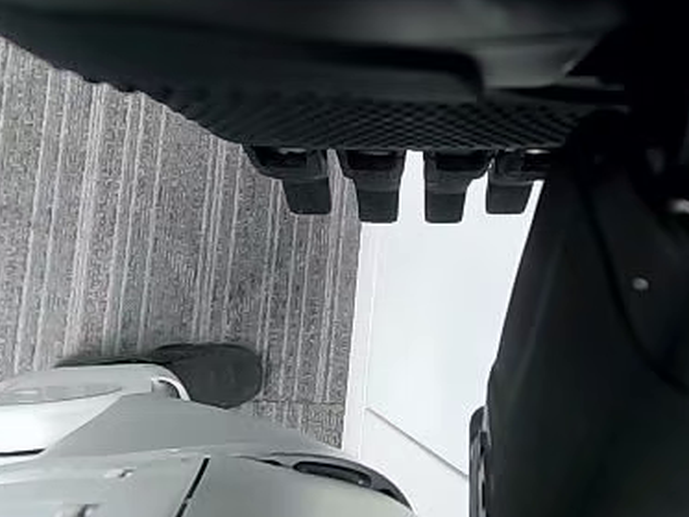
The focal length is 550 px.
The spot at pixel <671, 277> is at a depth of 0.045 m.
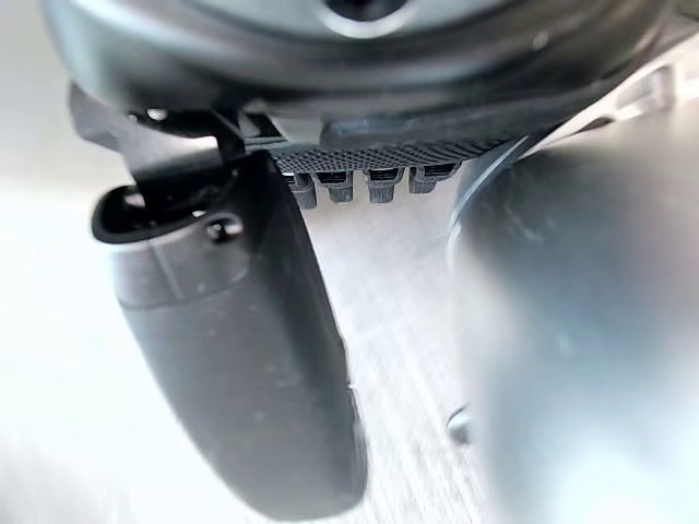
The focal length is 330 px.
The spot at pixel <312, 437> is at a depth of 0.078 m.
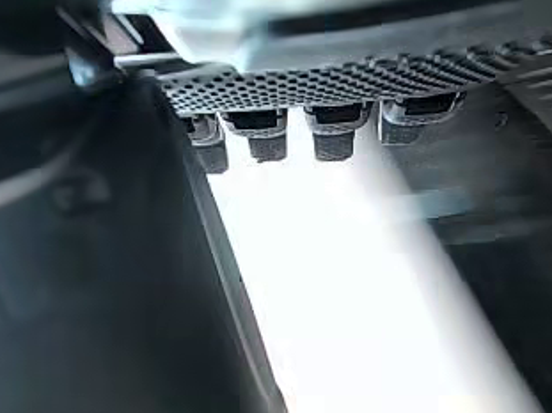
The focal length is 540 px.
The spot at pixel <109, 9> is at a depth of 0.055 m.
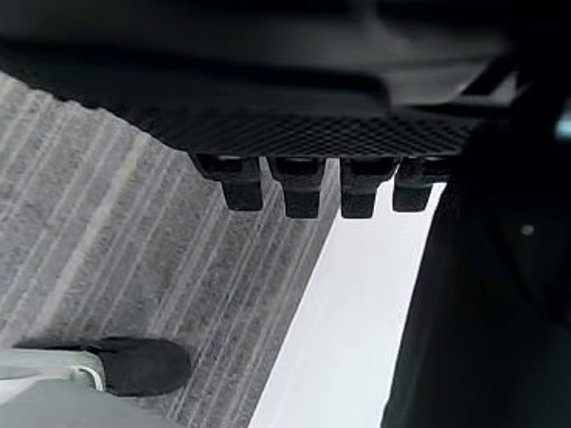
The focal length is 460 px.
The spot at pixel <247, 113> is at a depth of 0.069 m.
